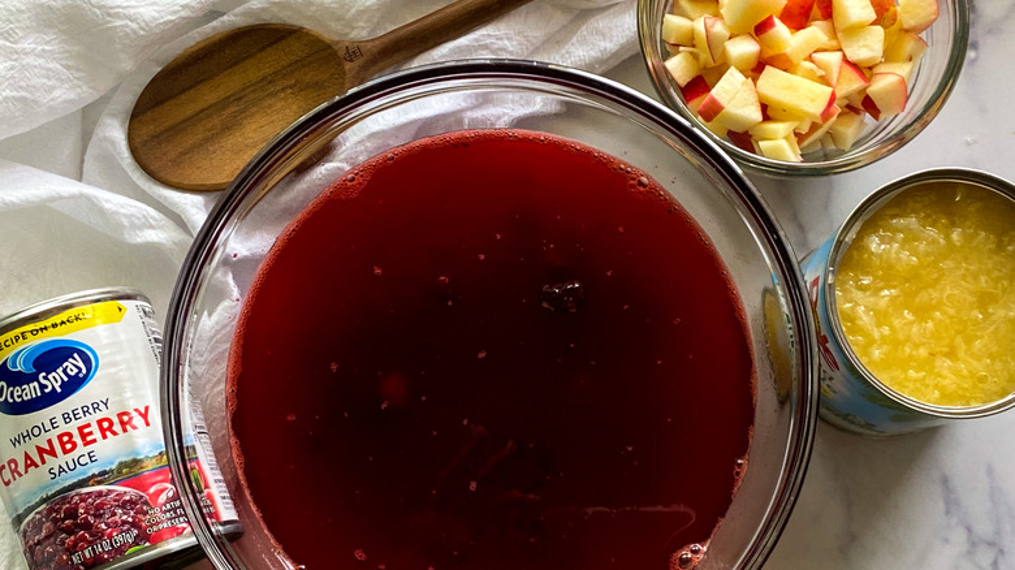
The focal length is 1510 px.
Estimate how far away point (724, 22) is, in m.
0.571
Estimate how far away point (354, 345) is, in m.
0.523
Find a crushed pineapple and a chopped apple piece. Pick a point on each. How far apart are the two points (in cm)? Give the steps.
Crushed pineapple: at (934, 294), depth ≈ 55.4 cm
Chopped apple piece: at (793, 93), depth ≈ 55.9 cm
Gap across the image ≈ 9.1 cm
Depth gap = 55.9 - 55.4 = 0.5 cm
Total distance = √(gap across the image² + depth gap²) = √(9.1² + 0.5²) = 9.1 cm
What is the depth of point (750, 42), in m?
0.569
